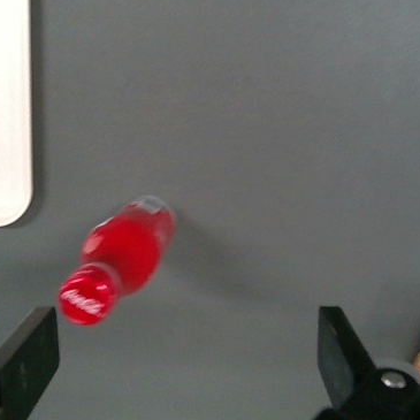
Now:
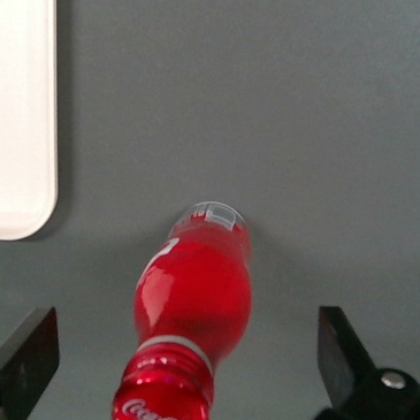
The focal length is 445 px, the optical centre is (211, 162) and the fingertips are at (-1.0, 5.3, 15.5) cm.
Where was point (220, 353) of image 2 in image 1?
[129, 283]
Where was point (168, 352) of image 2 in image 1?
[94, 268]
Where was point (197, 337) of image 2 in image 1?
[114, 266]
